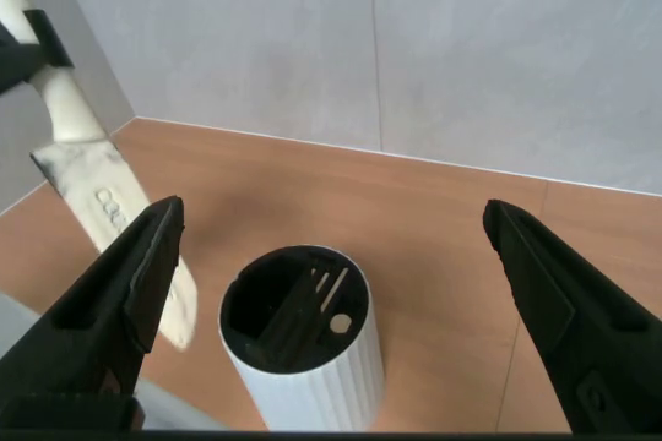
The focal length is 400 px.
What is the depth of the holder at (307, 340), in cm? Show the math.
Actual size ≈ 13.8 cm
Opposite edges: (228, 352), (376, 331)
Size in the image = √((376 − 228)² + (352 − 331)²) = 149 px
Depth = focal length × actual size ÷ size in the image = 400 × 13.8 ÷ 149 = 37.0 cm
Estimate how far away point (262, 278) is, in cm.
42.0
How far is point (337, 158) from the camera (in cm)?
91.3
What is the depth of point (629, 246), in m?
0.600
